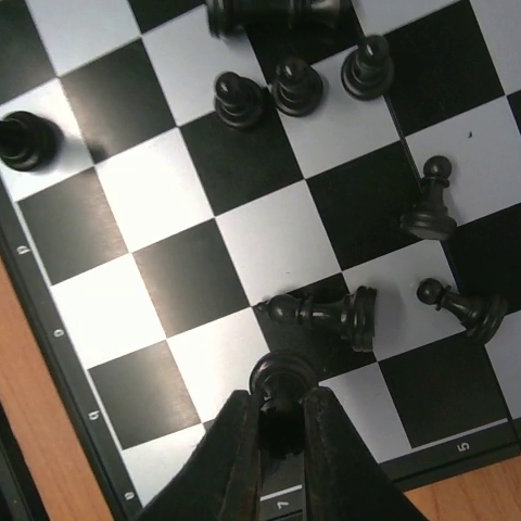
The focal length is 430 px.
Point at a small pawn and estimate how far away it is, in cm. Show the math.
Location: (428, 221)
Edge pixels: (422, 237), (451, 171)
Span in the image = sqrt((451 - 422)**2 + (237 - 171)**2) = 72 px
Physical span ~ 2.1 cm
Distance = focal length * physical span / span in the image = 430 * 2.1 / 72 = 12.5 cm
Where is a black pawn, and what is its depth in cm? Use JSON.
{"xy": [481, 315], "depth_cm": 11.9}
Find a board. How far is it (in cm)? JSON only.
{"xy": [169, 219], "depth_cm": 14.0}
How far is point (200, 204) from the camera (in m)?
0.138
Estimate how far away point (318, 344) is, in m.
0.138
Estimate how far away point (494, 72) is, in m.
0.125
